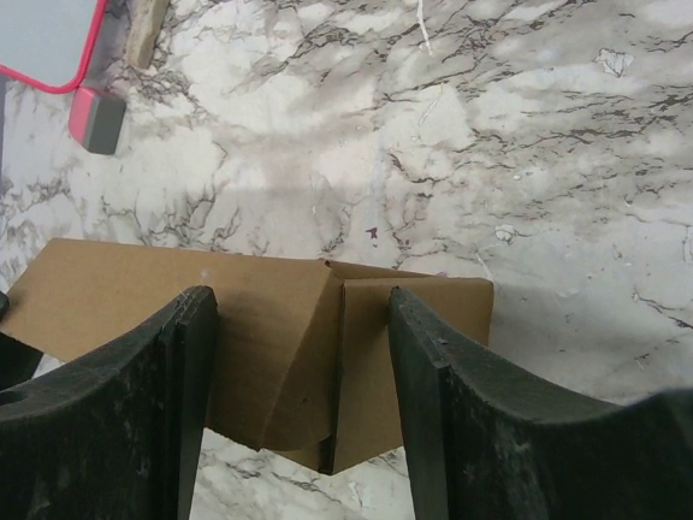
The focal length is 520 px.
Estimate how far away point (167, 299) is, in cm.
16.8
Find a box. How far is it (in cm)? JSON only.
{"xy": [304, 405], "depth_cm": 13.0}
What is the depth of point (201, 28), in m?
0.332
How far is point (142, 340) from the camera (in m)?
0.101
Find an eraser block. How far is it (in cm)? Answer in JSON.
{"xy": [95, 111], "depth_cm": 38.2}
